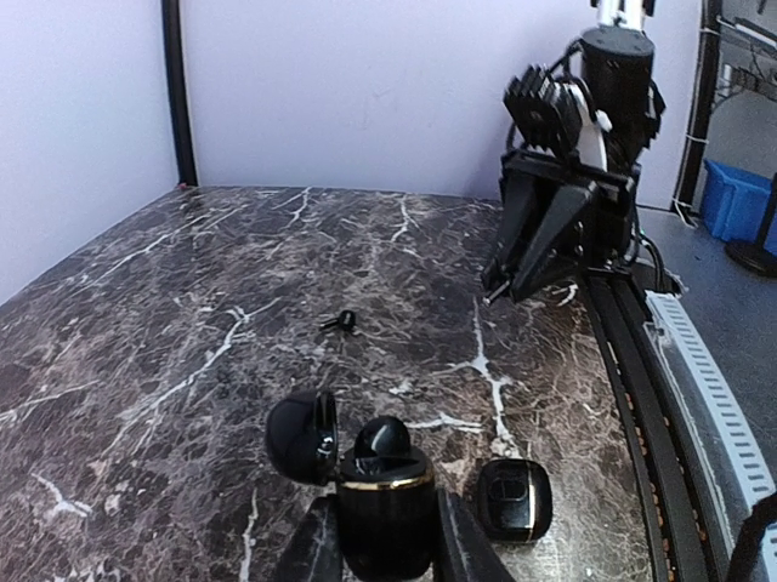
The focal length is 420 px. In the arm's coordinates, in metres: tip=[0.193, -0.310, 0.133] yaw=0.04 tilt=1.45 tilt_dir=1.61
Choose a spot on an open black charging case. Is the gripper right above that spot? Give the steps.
Open black charging case: pixel (381, 479)
Going straight down, the gripper lands at: (388, 513)
Error right in the image: about -0.001 m
Error up in the image: about -0.004 m
Image right, in the arm's axes = (cos(yaw), sin(yaw)) = (cos(0.04), sin(0.04)) = (0.999, 0.040)
Image up, in the arm's axes = (-sin(yaw), cos(yaw)) = (-0.040, 0.999)
Move = error right * image right + error up * image up = -0.001 * (0.999, 0.040) + (-0.004) * (-0.040, 0.999) = (-0.001, -0.004) m
Goal = tip + move = (0.193, -0.310) + (-0.001, -0.004) = (0.192, -0.314) m
Length of the move = sqrt((-0.001)^2 + (-0.004)^2) = 0.004 m
Lined up (within 0.02 m)? 0.004 < 0.02, so yes
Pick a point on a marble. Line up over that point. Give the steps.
Marble: pixel (243, 376)
Going straight down, the gripper lands at: (388, 513)
Error right in the image: about -0.113 m
Error up in the image: about 0.184 m
Image right, in the arm's axes = (cos(yaw), sin(yaw)) = (cos(0.04), sin(0.04)) = (0.999, 0.040)
Image up, in the arm's axes = (-sin(yaw), cos(yaw)) = (-0.040, 0.999)
Move = error right * image right + error up * image up = -0.113 * (0.999, 0.040) + 0.184 * (-0.040, 0.999) = (-0.120, 0.179) m
Goal = tip + move = (0.193, -0.310) + (-0.120, 0.179) = (0.073, -0.131) m
Length of the move = sqrt((-0.120)^2 + 0.179^2) = 0.216 m
Lined up to begin with (within 0.02 m)? 0.216 >= 0.02, so no
